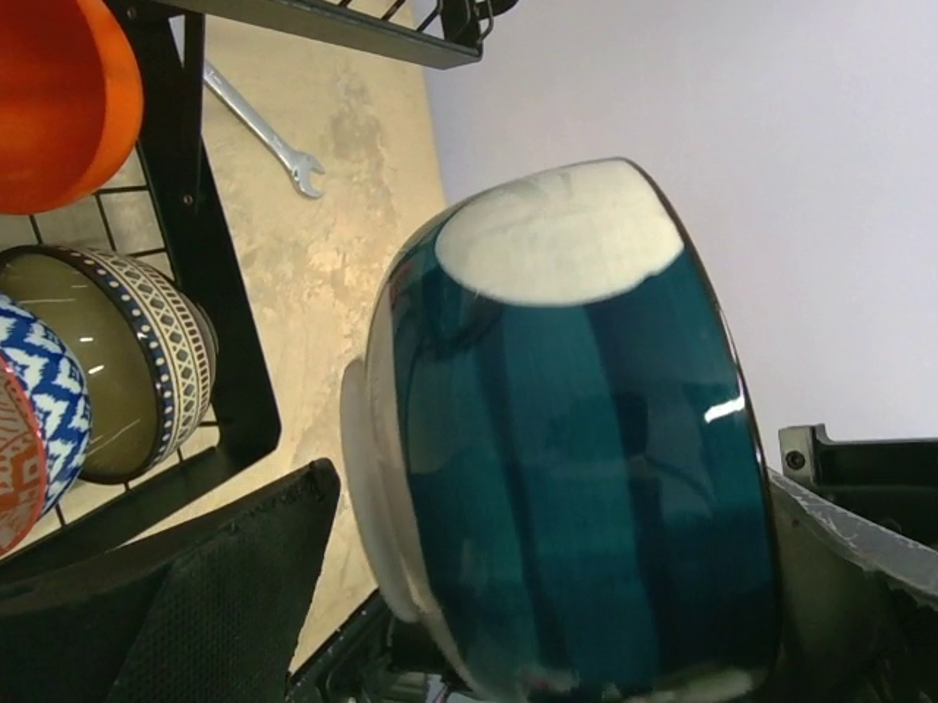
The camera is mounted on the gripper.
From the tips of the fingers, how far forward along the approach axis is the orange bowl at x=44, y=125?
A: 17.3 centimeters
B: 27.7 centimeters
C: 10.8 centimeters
A: 17.3 centimeters
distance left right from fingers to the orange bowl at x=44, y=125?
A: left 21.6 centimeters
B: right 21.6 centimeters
A: left 21.6 centimeters
